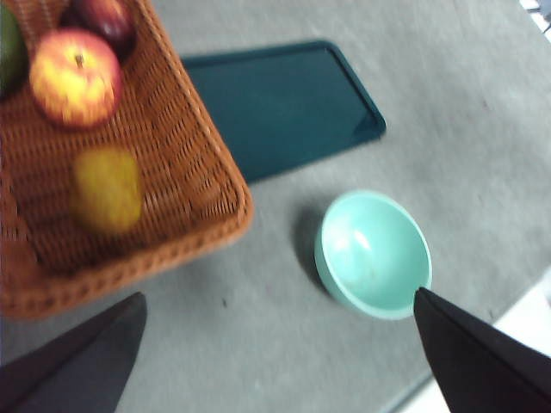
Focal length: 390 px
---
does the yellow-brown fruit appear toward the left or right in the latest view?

Left.

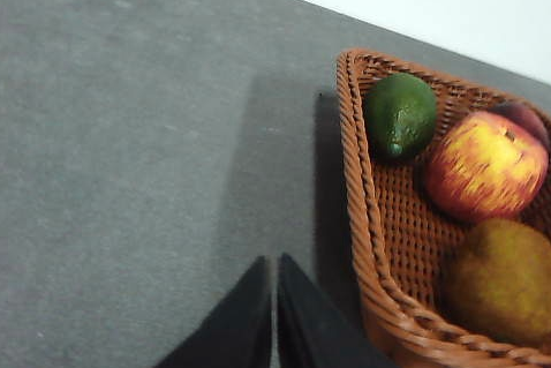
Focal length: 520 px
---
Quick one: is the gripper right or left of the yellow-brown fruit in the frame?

Left.

